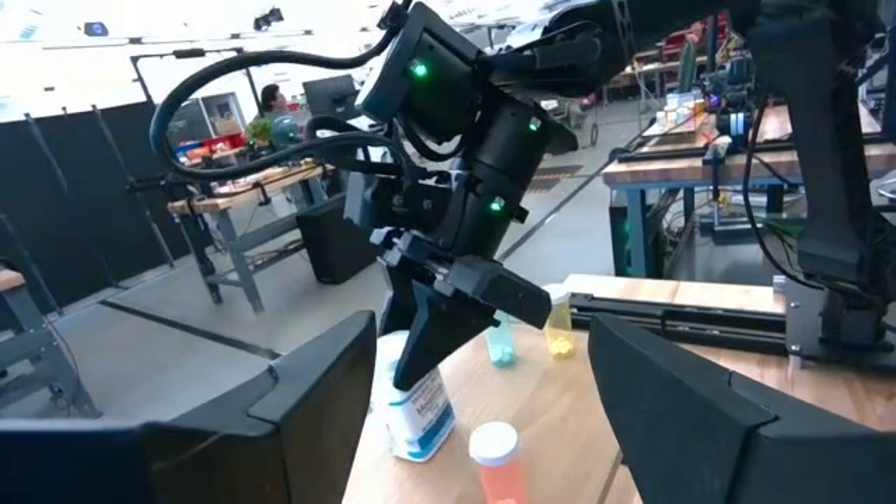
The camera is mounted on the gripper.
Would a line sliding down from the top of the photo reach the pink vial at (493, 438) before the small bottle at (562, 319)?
No

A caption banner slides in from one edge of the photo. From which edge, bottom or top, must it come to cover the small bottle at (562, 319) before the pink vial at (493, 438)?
Top

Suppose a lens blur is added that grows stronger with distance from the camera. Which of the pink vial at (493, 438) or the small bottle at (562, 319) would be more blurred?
The small bottle

